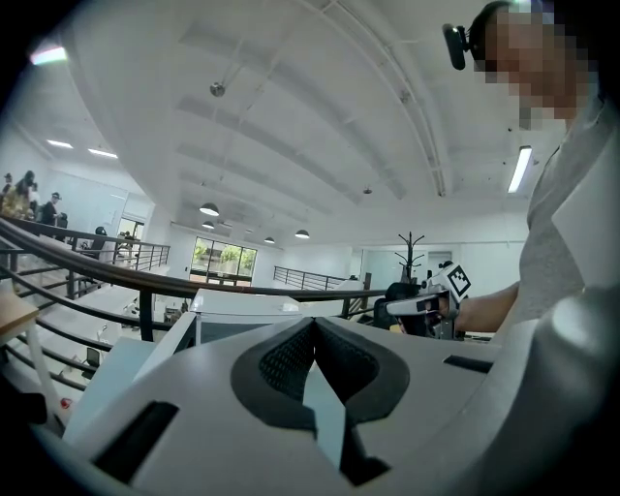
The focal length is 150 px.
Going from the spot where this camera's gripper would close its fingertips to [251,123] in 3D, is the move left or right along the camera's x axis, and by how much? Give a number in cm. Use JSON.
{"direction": "left", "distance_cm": 119.3}

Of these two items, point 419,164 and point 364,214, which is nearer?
point 419,164

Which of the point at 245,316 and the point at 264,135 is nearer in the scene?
the point at 245,316

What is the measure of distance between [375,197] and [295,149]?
110.55 inches

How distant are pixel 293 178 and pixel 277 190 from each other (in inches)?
26.61

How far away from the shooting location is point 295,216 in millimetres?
6117

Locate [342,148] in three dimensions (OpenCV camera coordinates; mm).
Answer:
(649, -2063, 2692)

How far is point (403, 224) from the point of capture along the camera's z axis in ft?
12.856

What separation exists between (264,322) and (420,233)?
446.6cm

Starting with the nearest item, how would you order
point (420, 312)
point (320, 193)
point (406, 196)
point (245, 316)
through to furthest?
point (420, 312)
point (245, 316)
point (406, 196)
point (320, 193)

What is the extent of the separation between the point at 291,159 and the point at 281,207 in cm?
275.0

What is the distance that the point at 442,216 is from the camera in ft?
10.115

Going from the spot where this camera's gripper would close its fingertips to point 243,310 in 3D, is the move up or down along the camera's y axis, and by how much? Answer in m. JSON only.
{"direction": "down", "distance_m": 0.147}

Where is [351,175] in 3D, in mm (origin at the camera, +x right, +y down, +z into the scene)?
(1045, -1880, 3558)

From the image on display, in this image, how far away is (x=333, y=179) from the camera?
3890mm

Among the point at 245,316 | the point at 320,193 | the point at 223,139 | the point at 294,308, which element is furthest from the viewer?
the point at 320,193

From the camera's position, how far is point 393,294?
104.7cm

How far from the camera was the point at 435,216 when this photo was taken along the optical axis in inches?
127.41

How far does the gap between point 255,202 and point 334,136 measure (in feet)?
12.405

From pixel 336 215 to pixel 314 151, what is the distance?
3.114 metres

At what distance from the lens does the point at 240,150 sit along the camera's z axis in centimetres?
299.2

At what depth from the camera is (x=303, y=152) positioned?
9.937 feet

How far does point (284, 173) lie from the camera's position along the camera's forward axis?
12.720ft

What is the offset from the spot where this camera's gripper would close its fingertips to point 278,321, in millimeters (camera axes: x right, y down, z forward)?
(-118, 196, 346)

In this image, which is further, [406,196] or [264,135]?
[406,196]

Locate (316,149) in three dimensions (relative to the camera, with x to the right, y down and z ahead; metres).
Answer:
(0.109, -2.153, 2.879)

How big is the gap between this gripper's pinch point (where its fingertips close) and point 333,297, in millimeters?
1146
